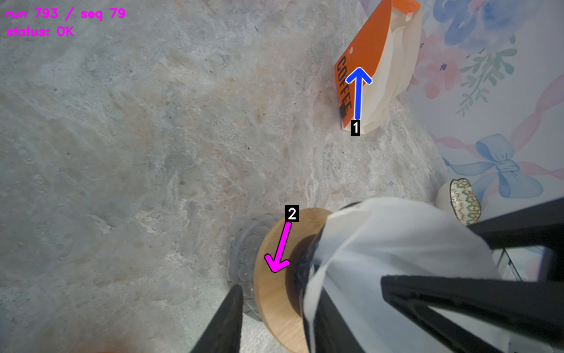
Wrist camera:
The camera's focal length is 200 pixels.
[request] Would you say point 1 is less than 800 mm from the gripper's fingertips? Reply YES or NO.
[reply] YES
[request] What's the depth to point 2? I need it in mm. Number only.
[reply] 140
